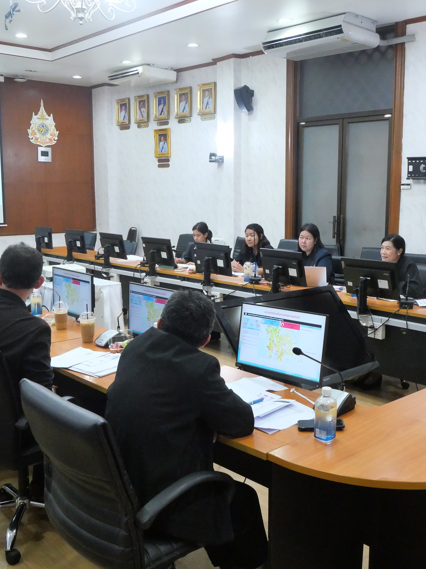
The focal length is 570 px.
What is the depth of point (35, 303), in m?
3.977
